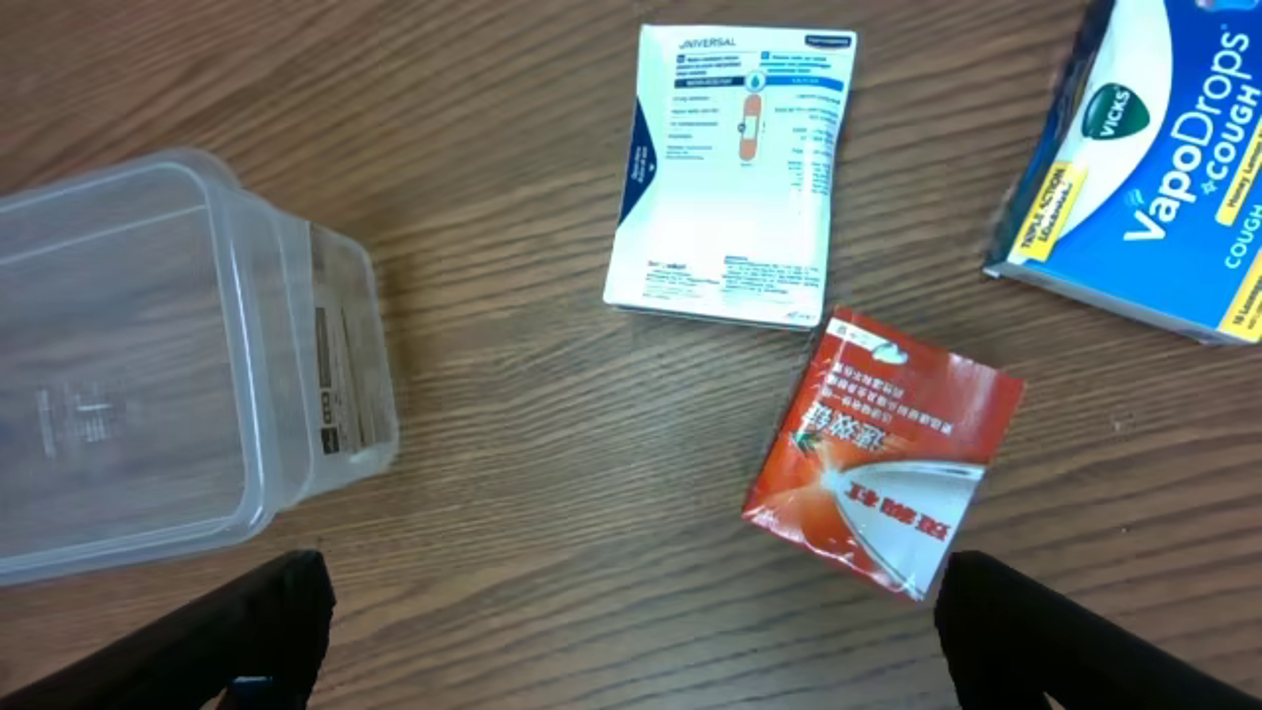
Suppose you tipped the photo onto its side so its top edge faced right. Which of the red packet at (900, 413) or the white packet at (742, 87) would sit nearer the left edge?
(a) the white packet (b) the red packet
(b) the red packet
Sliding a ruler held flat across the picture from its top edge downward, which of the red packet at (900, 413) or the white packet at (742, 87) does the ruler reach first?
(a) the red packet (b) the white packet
(b) the white packet
